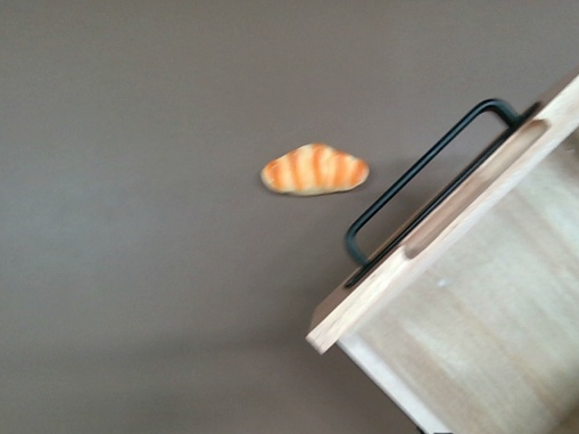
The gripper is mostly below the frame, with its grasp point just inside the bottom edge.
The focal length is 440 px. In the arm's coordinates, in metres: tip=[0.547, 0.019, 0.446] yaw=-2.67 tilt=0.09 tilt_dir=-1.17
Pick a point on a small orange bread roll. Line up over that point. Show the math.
Small orange bread roll: at (312, 170)
Where the gripper would land: (311, 343)
Offset right in the image ≈ -0.006 m
Offset up in the image ≈ 0.160 m
Image right, in the arm's axes = (cos(yaw), sin(yaw)) = (cos(-2.67), sin(-2.67)) = (-0.891, -0.454)
Image up, in the arm's axes = (-sin(yaw), cos(yaw)) = (0.454, -0.891)
Move = offset right · image right + offset up · image up = -0.006 · (-0.891, -0.454) + 0.160 · (0.454, -0.891) = (0.078, -0.140) m
Target = tip + move = (0.547, 0.019) + (0.078, -0.140) = (0.625, -0.121) m
Distance to move = √(0.078² + (-0.140)²) = 0.160 m
Lined up before moving (within 0.02 m)? 0.160 ≥ 0.02, so no
